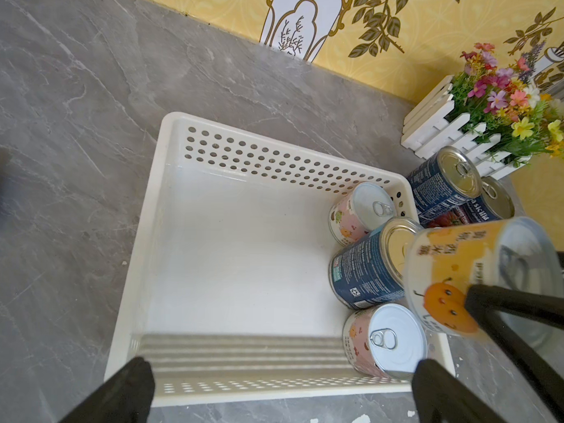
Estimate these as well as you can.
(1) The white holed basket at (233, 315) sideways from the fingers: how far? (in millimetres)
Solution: From here, 51 millimetres to the left.
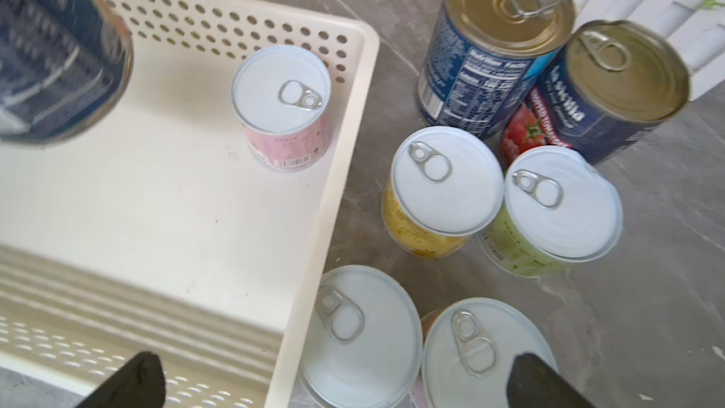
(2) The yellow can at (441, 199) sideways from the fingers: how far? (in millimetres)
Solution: From here, 73 millimetres to the right.
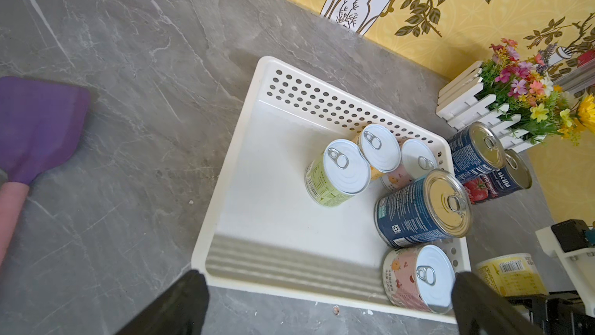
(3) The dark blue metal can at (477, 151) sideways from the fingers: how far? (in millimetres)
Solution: From here, 255 millimetres to the right.
